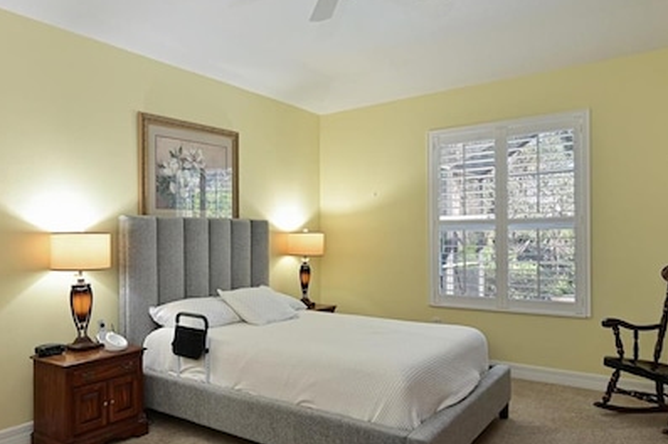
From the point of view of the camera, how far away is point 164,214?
13.7ft

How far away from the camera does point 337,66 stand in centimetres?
468

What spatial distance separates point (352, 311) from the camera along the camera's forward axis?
5.85 m

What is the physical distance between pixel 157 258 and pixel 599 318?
146 inches

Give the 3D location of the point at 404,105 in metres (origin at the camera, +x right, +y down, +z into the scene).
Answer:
(0.70, -1.19, 5.60)

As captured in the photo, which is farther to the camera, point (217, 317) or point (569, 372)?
point (569, 372)

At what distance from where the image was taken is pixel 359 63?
4619 mm

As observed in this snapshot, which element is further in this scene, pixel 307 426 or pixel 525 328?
pixel 525 328

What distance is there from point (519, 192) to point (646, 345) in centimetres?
161

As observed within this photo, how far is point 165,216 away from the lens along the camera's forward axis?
13.7 feet

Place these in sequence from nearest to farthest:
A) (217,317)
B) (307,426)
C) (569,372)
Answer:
1. (307,426)
2. (217,317)
3. (569,372)

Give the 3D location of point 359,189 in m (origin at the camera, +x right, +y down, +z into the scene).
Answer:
(0.25, -0.35, 5.86)

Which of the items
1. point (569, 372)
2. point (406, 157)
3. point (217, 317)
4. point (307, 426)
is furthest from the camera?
point (406, 157)

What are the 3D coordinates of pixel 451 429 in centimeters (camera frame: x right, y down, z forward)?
(60, 108, 272)

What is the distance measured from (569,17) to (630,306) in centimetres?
234

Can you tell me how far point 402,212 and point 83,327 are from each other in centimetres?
338

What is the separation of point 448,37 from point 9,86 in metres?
3.11

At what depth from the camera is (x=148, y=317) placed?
379 cm

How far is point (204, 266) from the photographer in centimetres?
433

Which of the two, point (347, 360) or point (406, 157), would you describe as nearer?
point (347, 360)

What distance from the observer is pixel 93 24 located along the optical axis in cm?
350

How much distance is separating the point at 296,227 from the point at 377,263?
0.96 m

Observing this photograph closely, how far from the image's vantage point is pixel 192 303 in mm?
3842
